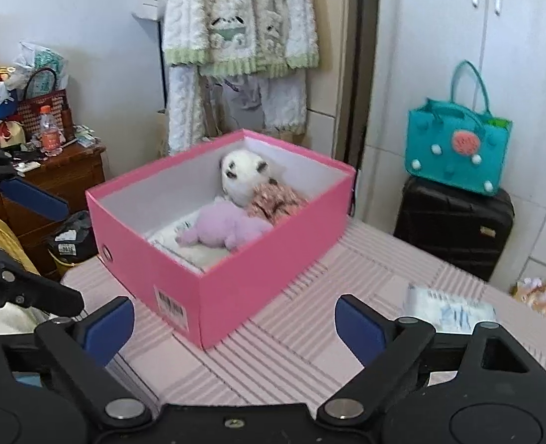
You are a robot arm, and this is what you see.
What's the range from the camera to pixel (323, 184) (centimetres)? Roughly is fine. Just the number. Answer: 52
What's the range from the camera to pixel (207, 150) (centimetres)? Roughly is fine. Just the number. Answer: 53
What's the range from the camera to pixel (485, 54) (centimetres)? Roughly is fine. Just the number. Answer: 89
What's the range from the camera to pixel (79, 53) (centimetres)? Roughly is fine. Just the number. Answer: 126
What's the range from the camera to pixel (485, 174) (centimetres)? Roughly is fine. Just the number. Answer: 91
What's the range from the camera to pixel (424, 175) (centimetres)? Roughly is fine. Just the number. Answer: 102
